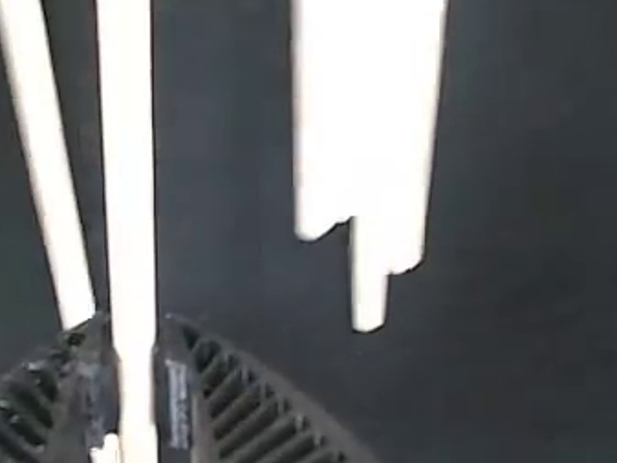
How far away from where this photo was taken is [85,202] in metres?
0.15

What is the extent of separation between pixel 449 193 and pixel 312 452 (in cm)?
8.4

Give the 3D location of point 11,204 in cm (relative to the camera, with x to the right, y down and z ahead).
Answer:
(-5.5, -0.5, 14.9)

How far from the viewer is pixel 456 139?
0.17 metres

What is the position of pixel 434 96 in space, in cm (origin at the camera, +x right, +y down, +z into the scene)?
(2.4, -2.6, 16.6)

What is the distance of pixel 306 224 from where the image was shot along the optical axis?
0.17 meters

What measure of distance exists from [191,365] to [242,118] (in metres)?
0.06

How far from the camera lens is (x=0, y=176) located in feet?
0.48

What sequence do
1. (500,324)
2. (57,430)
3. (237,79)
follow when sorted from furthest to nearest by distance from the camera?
(500,324)
(237,79)
(57,430)

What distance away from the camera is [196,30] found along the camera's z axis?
0.15 m

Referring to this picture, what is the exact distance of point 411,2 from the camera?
0.16 metres

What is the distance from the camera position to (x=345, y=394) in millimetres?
182

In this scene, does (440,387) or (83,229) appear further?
(440,387)

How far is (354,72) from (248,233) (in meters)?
0.04

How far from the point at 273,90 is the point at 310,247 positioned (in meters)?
0.03

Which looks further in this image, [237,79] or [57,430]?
[237,79]

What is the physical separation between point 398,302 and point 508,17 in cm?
6.0

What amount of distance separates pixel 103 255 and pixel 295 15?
0.06m

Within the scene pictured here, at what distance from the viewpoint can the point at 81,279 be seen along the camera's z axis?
0.515 feet

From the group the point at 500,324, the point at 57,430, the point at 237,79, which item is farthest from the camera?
the point at 500,324

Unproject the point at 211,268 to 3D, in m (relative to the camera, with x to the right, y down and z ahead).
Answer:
(-0.019, 0.007, 0.164)

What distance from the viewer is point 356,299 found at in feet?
0.57

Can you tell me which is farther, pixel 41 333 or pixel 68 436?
pixel 41 333
